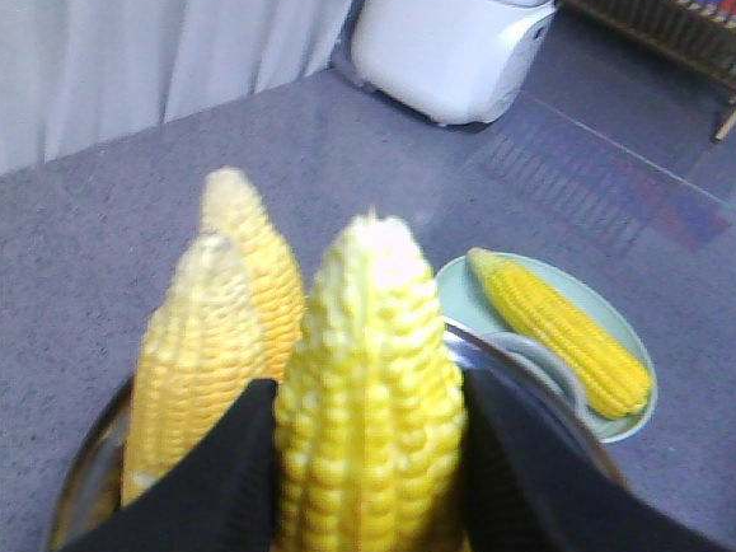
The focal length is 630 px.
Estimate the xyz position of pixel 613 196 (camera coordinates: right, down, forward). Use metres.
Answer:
(0.314, -0.101, 0.802)

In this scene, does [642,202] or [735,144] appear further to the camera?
[735,144]

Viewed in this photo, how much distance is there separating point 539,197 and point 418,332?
2.285 ft

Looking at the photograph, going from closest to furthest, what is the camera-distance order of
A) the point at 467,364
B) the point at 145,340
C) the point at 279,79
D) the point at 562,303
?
the point at 145,340
the point at 467,364
the point at 562,303
the point at 279,79

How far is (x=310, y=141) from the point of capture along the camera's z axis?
2.301ft

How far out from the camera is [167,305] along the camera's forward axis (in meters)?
0.193

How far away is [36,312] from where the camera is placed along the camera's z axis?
1.398 ft

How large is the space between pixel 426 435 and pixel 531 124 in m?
0.854

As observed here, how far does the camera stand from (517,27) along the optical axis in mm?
689

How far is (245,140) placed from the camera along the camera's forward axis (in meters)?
0.666

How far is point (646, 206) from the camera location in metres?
0.805

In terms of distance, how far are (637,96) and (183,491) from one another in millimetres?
1170

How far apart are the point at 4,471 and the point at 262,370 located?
8.70 inches

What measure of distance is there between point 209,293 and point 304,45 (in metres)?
0.614

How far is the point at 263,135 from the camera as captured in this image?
68.2cm

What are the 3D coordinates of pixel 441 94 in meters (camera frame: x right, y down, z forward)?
(0.087, -0.215, 0.738)

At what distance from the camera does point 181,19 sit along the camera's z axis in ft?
1.827

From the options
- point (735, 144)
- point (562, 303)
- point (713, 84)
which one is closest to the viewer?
point (562, 303)

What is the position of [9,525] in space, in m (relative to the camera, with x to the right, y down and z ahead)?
(-0.184, 0.128, 0.325)

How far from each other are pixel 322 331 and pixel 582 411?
10.83 inches

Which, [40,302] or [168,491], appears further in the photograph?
[40,302]

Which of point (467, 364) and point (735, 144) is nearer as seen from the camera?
point (467, 364)

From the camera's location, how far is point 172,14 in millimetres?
551
